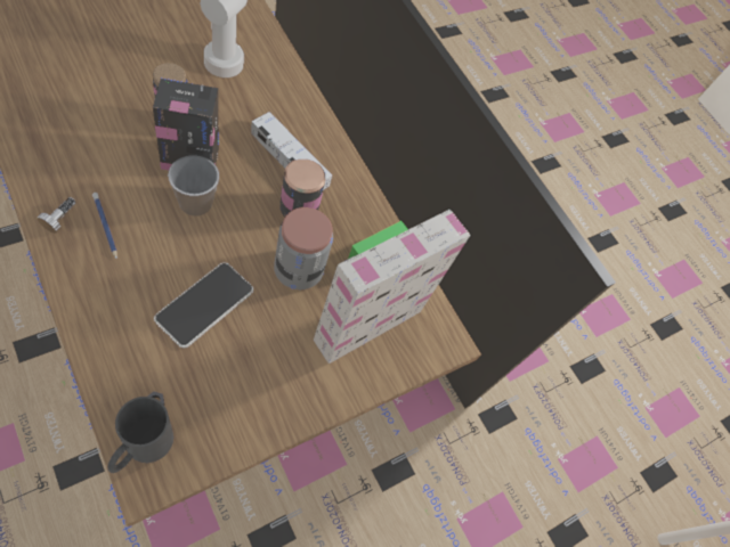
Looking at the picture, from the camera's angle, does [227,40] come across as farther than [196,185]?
Yes

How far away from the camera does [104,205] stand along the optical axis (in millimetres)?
1141

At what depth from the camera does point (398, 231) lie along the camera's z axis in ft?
3.857

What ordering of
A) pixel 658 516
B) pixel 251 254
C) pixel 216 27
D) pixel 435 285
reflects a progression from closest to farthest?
pixel 435 285 → pixel 251 254 → pixel 216 27 → pixel 658 516

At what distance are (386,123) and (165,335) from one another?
0.832 meters

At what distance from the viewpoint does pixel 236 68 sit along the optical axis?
4.350 feet

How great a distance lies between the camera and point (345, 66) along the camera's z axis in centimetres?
170.2

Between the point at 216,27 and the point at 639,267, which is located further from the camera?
the point at 639,267

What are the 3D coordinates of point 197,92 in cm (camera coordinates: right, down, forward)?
(-28.5, -30.8, 108.6)

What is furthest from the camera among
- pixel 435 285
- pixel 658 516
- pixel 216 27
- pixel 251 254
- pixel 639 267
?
pixel 639 267

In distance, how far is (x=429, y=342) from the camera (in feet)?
3.734

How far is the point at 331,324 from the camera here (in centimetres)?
98.6

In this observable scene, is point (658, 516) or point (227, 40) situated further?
point (658, 516)

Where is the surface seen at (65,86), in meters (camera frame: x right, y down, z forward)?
(-0.586, -0.367, 1.247)

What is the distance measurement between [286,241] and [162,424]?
34.3cm

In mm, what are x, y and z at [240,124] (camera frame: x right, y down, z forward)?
(-252, -301, 1285)

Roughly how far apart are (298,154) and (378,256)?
43.5cm

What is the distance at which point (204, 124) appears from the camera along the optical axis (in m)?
1.085

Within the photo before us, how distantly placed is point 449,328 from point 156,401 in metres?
0.526

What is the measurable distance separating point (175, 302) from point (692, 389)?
1.612 m

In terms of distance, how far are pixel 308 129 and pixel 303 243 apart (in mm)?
386

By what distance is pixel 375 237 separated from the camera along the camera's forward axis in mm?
1160

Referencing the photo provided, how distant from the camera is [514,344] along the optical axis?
1435 millimetres
